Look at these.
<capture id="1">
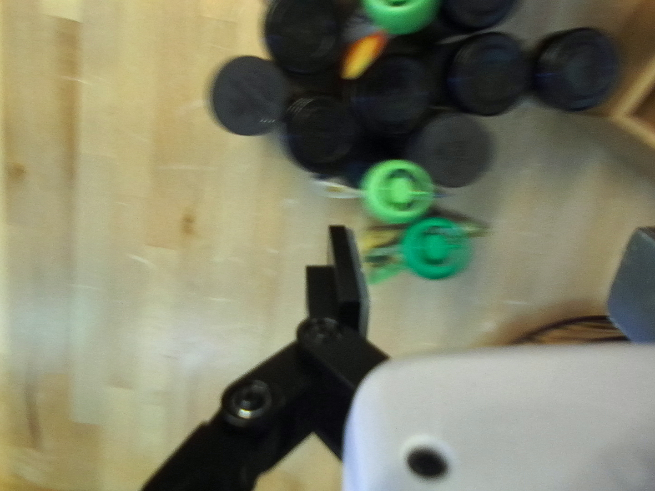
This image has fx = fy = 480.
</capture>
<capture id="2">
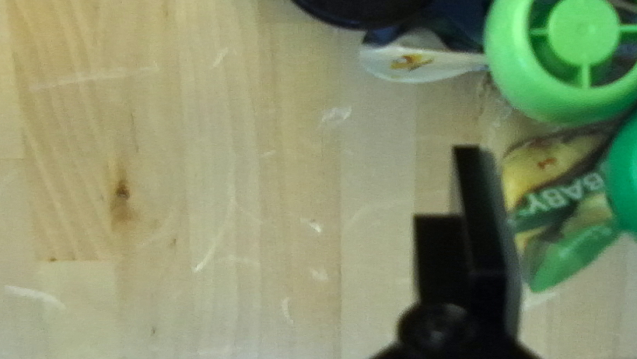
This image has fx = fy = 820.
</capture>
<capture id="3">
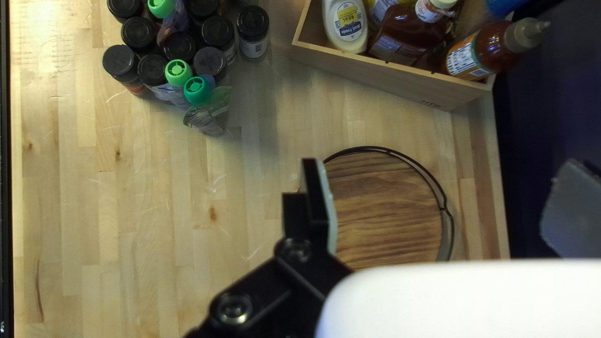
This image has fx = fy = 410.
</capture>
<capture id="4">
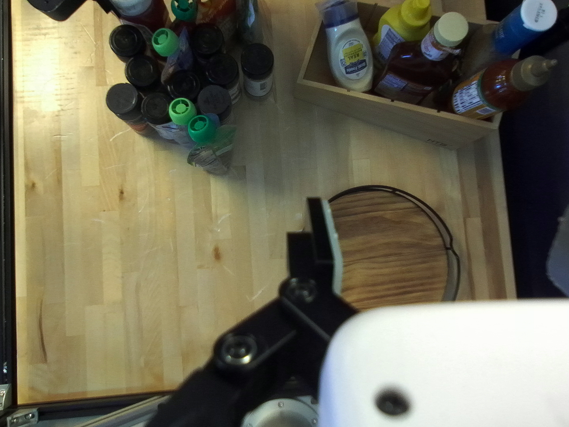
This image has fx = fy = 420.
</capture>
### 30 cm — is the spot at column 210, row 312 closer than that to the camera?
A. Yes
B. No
B.

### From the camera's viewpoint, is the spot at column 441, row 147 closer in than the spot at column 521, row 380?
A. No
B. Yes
A.

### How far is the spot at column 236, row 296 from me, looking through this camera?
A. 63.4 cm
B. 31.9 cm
A.

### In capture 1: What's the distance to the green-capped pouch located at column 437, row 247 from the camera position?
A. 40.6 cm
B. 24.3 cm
B.

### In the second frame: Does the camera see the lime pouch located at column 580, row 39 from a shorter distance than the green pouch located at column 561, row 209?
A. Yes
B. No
A.

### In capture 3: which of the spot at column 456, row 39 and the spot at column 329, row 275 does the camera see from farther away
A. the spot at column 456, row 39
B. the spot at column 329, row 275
A.

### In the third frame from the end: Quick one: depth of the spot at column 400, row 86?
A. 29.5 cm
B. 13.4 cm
A.

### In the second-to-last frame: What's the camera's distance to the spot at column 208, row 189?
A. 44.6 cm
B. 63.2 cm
B.

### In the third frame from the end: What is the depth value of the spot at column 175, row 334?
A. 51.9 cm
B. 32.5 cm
B.

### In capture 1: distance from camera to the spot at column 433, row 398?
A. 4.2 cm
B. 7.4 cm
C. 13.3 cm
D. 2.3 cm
B.

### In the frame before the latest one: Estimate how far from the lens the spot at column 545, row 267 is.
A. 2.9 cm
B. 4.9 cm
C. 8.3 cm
C.

